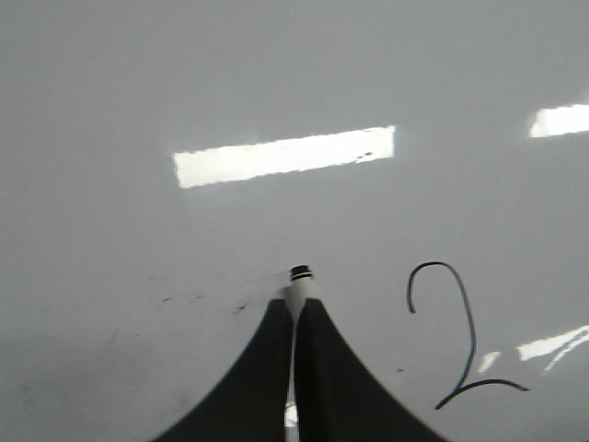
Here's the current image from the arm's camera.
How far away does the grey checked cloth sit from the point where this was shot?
I'd need a view that shows the grey checked cloth, and this one doesn't.
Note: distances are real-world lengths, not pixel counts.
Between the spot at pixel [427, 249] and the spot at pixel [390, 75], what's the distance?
about 163mm
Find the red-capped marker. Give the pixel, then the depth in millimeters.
This photo doesn't show any red-capped marker.
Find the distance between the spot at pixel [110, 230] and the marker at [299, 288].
about 136mm
